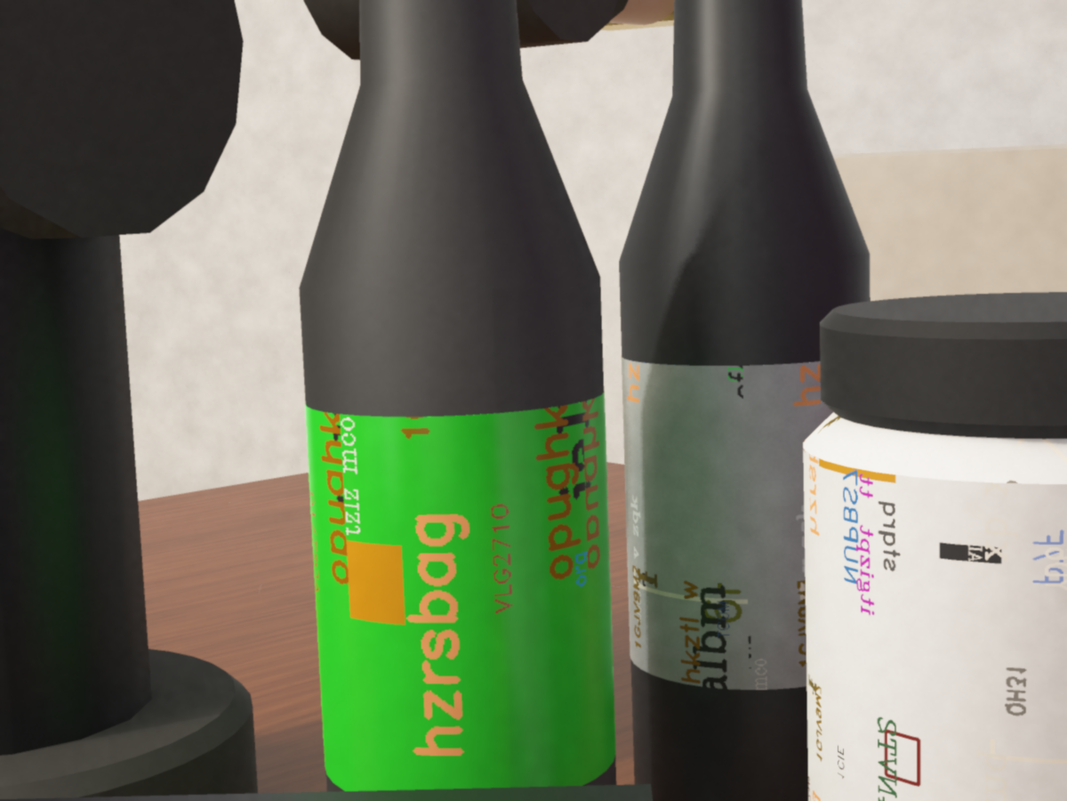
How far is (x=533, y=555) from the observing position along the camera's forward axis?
0.972 ft

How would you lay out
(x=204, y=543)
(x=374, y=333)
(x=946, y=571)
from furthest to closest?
(x=204, y=543)
(x=374, y=333)
(x=946, y=571)

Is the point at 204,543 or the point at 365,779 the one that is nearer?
the point at 365,779

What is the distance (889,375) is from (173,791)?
0.21 meters

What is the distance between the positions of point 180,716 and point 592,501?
0.13 meters

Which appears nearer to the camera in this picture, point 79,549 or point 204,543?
point 79,549

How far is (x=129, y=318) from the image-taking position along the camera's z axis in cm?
282.9

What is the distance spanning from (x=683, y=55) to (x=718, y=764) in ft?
0.54

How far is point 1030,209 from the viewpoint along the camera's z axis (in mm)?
1934

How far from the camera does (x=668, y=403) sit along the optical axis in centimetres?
36.4

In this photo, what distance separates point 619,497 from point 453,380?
1.749 feet

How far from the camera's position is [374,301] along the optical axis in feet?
0.95

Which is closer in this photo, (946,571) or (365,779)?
(946,571)

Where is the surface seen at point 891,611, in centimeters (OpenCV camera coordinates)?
(4.8, 2.8, 21.2)

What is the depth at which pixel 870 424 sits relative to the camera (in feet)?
0.71

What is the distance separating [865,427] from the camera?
0.721 ft

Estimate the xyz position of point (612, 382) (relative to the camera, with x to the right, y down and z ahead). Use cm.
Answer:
(12.6, -2.9, 253.3)

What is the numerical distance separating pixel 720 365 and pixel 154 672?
0.17 m

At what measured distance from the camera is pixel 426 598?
0.29 m

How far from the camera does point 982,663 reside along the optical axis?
0.671 ft

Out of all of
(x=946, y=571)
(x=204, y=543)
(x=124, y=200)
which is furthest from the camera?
(x=204, y=543)

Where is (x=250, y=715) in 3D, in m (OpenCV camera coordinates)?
(-0.070, 0.077, 0.389)
